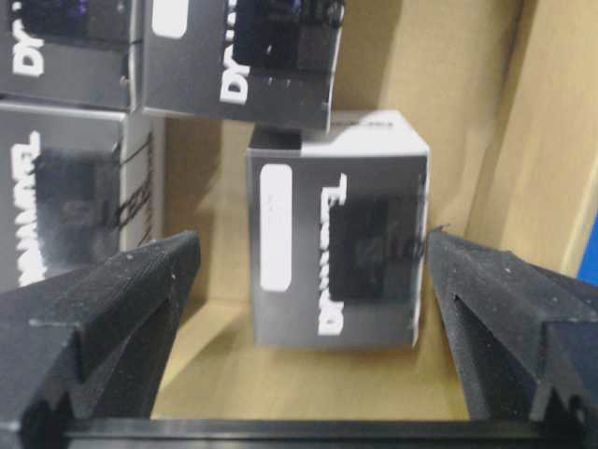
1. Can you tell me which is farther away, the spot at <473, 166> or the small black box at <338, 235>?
I think the spot at <473, 166>.
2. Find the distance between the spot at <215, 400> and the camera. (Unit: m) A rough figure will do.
0.18 m or so.
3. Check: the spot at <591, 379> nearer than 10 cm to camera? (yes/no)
yes
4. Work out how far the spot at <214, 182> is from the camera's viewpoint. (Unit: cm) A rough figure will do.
21 cm, roughly.
